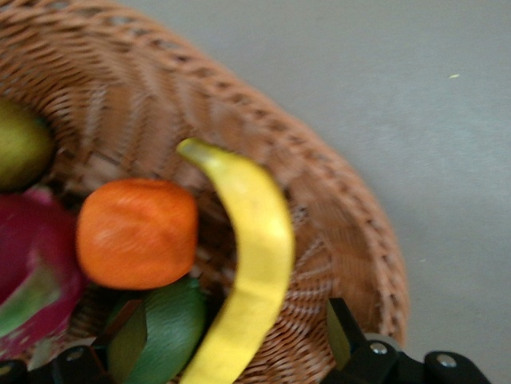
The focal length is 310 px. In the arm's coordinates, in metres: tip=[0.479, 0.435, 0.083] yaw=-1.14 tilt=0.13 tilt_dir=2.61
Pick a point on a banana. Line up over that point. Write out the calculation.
Banana: pixel (249, 265)
Going straight down, the gripper lands at: (245, 277)
Error right in the image ≈ 0.002 m
Error up in the image ≈ 0.009 m
Image right, in the arm's axes = (cos(yaw), sin(yaw)) = (cos(-1.14), sin(-1.14)) = (0.418, -0.909)
Image up, in the arm's axes = (-sin(yaw), cos(yaw)) = (0.909, 0.418)
Move = error right · image right + error up · image up = 0.002 · (0.418, -0.909) + 0.009 · (0.909, 0.418) = (0.009, 0.002) m
New position = tip + move = (0.479, 0.435) + (0.009, 0.002) = (0.488, 0.437) m
Length of the move = √(0.009² + 0.002²) = 0.009 m
Already lined up (within 0.02 m)? 0.009 < 0.02, so yes
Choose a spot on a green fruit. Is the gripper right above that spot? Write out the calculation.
Green fruit: pixel (160, 334)
Going straight down, the gripper lands at: (245, 277)
Error right in the image ≈ -0.053 m
Error up in the image ≈ -0.034 m
Image right, in the arm's axes = (cos(yaw), sin(yaw)) = (cos(-1.14), sin(-1.14)) = (0.418, -0.909)
Image up, in the arm's axes = (-sin(yaw), cos(yaw)) = (0.909, 0.418)
Move = error right · image right + error up · image up = -0.053 · (0.418, -0.909) + (-0.034) · (0.909, 0.418) = (-0.053, 0.034) m
New position = tip + move = (0.479, 0.435) + (-0.053, 0.034) = (0.426, 0.469) m
Length of the move = √((-0.053)² + 0.034²) = 0.063 m
Lined up (within 0.02 m)? 0.063 ≥ 0.02, so no
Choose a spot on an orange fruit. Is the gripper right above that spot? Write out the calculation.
Orange fruit: pixel (137, 232)
Going straight down, the gripper lands at: (245, 277)
Error right in the image ≈ -0.057 m
Error up in the image ≈ 0.037 m
Image right, in the arm's axes = (cos(yaw), sin(yaw)) = (cos(-1.14), sin(-1.14)) = (0.418, -0.909)
Image up, in the arm's axes = (-sin(yaw), cos(yaw)) = (0.909, 0.418)
Move = error right · image right + error up · image up = -0.057 · (0.418, -0.909) + 0.037 · (0.909, 0.418) = (0.010, 0.067) m
New position = tip + move = (0.479, 0.435) + (0.010, 0.067) = (0.489, 0.502) m
Length of the move = √(0.010² + 0.067²) = 0.068 m
Lined up (within 0.02 m)? 0.068 ≥ 0.02, so no
